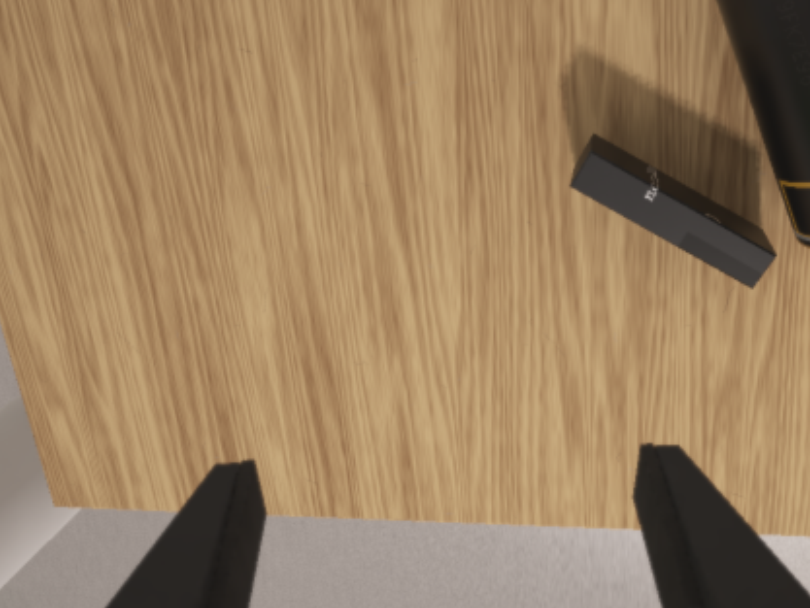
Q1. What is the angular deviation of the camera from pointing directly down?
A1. 25°

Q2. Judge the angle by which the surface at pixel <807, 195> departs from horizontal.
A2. 59°

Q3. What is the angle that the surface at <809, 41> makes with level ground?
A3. 30°

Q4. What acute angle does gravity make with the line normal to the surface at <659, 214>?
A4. 0°

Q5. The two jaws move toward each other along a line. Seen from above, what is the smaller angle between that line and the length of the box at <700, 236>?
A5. 29°

